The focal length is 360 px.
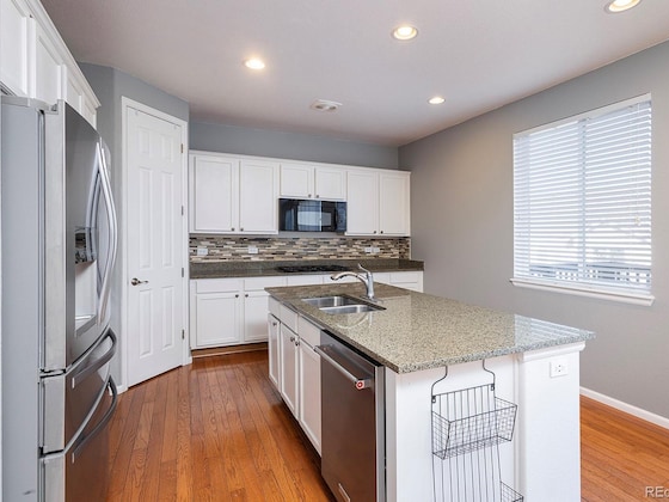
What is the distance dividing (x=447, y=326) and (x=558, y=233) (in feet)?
6.86

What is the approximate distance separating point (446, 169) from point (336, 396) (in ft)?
11.4

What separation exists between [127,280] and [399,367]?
2.60 m

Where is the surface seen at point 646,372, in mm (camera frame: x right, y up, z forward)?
(2154, -835, 2466)

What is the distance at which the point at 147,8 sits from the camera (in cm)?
211

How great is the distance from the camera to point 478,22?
7.21ft

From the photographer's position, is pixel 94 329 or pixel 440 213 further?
pixel 440 213

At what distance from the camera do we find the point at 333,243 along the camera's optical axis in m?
4.99

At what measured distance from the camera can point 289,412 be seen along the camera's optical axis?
2608 millimetres

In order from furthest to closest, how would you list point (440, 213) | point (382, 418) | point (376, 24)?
point (440, 213)
point (376, 24)
point (382, 418)

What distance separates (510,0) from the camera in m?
2.00

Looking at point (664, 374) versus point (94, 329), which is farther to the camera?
point (664, 374)

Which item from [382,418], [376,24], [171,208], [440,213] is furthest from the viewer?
[440,213]

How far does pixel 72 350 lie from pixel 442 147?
4196 millimetres

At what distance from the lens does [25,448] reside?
1.15 metres

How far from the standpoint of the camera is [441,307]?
2.06 m

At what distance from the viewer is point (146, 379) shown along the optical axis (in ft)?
10.3

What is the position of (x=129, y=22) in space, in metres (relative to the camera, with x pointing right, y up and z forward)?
(-1.25, 1.40, 2.24)

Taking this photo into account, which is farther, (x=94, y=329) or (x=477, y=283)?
(x=477, y=283)

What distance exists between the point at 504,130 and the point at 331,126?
75.2 inches

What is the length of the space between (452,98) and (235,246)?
9.43 feet

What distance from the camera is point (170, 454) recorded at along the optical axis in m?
2.10

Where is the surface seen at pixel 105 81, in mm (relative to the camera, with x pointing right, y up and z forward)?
(-1772, 1311, 2847)
